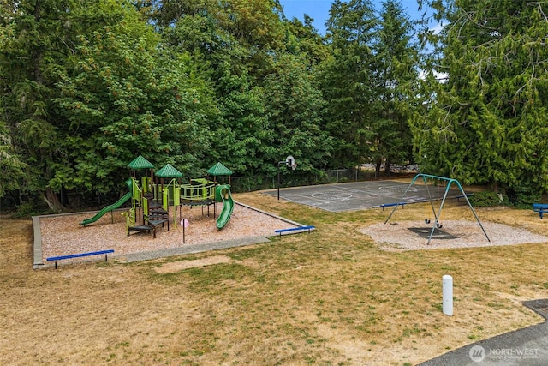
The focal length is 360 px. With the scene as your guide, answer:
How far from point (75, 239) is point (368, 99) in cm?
2362

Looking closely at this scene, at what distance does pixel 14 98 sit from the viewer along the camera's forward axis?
15.3 m

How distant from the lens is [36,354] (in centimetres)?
499

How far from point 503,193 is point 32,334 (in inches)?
748

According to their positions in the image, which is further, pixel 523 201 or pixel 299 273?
pixel 523 201

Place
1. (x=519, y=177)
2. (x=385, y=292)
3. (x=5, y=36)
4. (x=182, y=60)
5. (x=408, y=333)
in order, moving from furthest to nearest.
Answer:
(x=182, y=60) > (x=519, y=177) > (x=5, y=36) > (x=385, y=292) > (x=408, y=333)

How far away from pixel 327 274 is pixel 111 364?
472 centimetres

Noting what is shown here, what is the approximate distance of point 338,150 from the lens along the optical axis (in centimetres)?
2909

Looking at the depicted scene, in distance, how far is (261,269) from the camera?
28.0 feet

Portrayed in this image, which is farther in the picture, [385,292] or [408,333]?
[385,292]

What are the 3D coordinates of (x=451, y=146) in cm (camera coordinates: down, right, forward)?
(-171, 827, 1686)

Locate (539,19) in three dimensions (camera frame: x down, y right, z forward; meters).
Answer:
(-6.66, 10.80, 14.77)

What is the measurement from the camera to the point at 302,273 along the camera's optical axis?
8188 mm

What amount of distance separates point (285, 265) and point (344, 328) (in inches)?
134

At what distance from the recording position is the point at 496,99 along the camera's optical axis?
15547 millimetres

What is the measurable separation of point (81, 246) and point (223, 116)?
14.2 meters

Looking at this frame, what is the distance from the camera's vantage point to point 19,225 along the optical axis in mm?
14312

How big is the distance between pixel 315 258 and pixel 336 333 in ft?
13.1

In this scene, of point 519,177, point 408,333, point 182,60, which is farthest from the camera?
point 182,60

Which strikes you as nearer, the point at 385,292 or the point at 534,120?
the point at 385,292

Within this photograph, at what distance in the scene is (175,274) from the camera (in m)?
8.34

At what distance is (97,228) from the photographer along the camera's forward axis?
520 inches

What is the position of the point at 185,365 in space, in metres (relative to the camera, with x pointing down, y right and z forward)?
(2.35, -1.14, 4.67)
